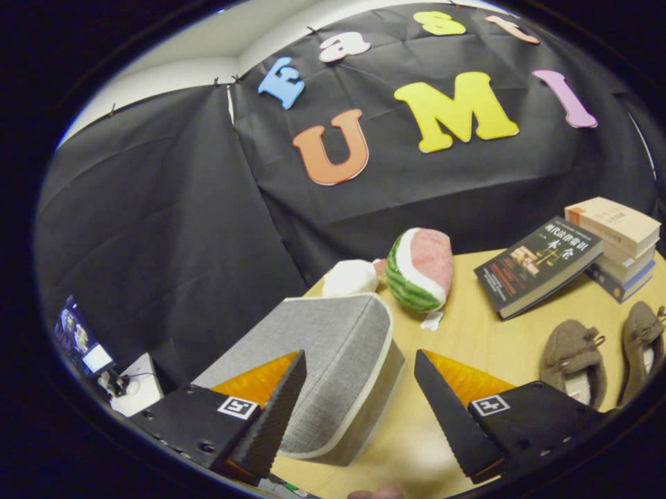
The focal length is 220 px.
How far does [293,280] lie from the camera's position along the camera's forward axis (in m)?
1.088

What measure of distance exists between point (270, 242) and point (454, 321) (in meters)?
0.880

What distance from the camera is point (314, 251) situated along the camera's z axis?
3.376 feet

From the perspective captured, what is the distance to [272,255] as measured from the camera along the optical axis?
1043 millimetres

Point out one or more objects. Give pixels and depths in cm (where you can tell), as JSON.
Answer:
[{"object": "grey fabric box", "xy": [325, 367], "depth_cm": 19.0}, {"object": "books", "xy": [615, 238]}, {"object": "wooden table", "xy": [471, 333], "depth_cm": 31.7}]

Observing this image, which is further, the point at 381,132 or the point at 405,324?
the point at 381,132

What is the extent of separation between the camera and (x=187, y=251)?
812 mm

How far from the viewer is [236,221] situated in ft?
3.130

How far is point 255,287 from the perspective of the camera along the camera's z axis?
978 millimetres

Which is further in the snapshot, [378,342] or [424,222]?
[424,222]

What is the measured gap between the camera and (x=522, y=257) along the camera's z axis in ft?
1.118

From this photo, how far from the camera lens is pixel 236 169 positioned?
3.138ft

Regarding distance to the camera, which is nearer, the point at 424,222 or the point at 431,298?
the point at 431,298

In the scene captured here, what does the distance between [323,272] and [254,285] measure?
333 mm

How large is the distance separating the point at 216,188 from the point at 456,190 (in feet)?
3.237

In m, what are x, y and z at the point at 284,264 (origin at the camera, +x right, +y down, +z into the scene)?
(-0.237, 0.082, 1.074)

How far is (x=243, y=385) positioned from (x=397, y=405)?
26.5cm

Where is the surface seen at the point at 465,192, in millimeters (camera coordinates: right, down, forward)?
(416, -215, 602)
